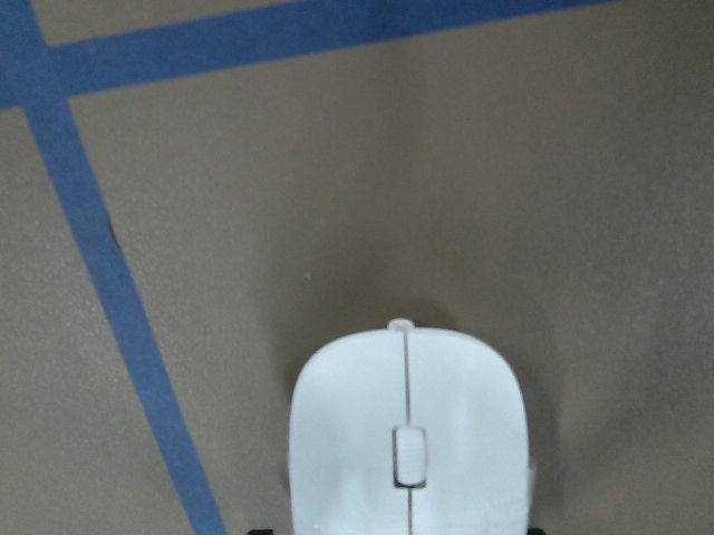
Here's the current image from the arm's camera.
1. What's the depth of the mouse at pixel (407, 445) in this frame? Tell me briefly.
From where the picture was taken, the mouse at pixel (407, 445) is about 0.123 m away.
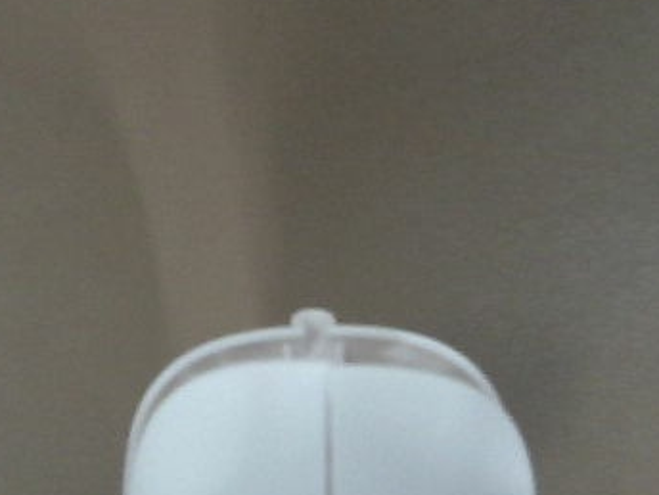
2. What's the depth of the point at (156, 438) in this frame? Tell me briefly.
From where the picture was taken, the point at (156, 438) is about 0.133 m away.
